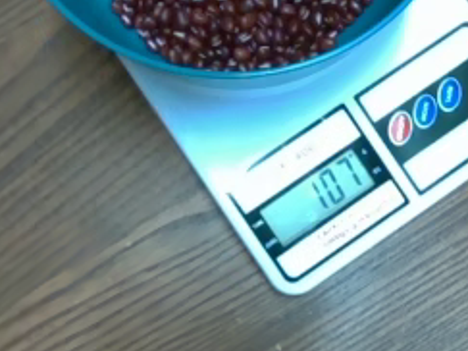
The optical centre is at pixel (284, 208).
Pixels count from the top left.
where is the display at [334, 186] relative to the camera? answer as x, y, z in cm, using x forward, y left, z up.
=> (29.0, -2.3, 1.0)
